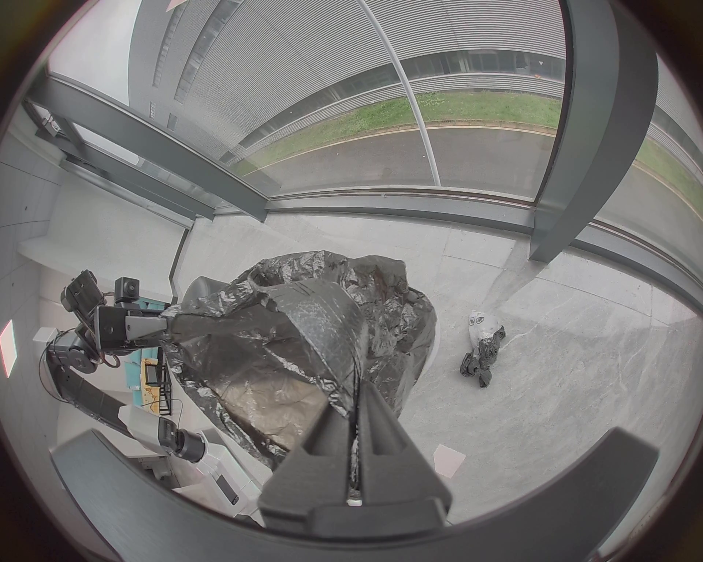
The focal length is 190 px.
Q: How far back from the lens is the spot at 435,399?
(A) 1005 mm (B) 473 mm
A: B
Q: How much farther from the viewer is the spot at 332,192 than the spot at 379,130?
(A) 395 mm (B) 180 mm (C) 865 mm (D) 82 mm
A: A
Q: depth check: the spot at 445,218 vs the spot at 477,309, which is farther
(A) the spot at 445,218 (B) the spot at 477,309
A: A
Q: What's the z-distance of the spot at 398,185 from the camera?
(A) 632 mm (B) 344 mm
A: A
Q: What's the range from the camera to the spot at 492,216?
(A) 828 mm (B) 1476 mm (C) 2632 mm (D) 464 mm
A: D
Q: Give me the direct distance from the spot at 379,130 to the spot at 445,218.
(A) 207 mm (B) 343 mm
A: B
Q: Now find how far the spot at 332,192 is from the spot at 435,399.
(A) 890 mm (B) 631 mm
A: A
